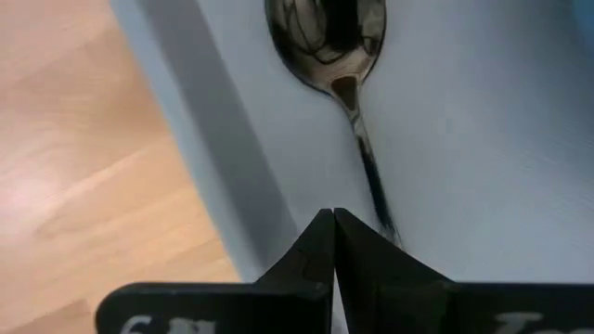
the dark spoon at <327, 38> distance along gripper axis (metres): 0.03
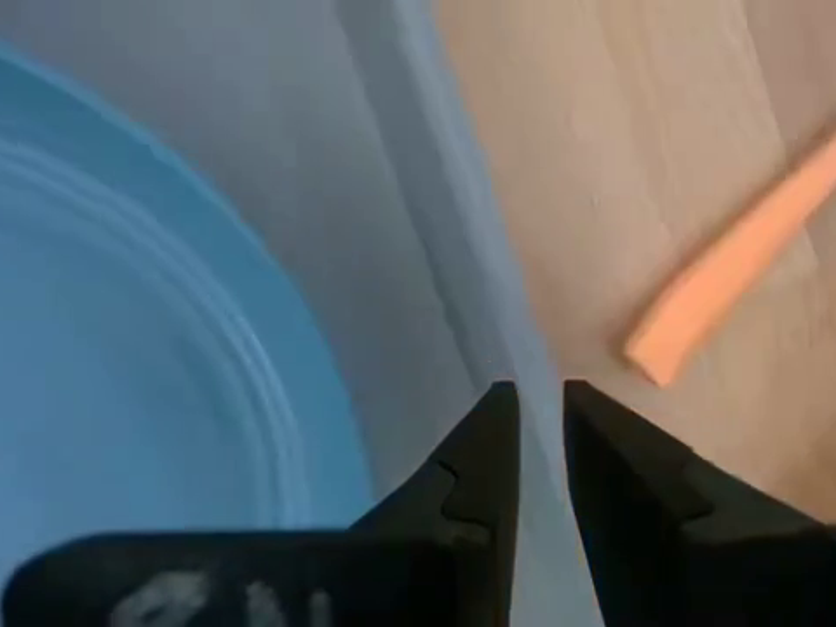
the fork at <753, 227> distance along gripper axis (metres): 0.09
